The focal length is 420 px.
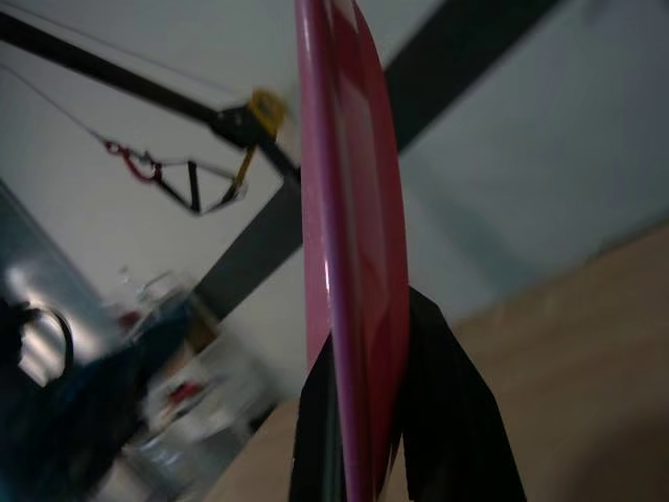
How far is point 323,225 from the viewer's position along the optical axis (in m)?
0.060

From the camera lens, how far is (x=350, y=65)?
72 millimetres

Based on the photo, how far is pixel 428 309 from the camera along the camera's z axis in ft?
0.275

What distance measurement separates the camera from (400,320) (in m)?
0.072

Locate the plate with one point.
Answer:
[350, 252]

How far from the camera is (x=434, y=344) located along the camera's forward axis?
73mm
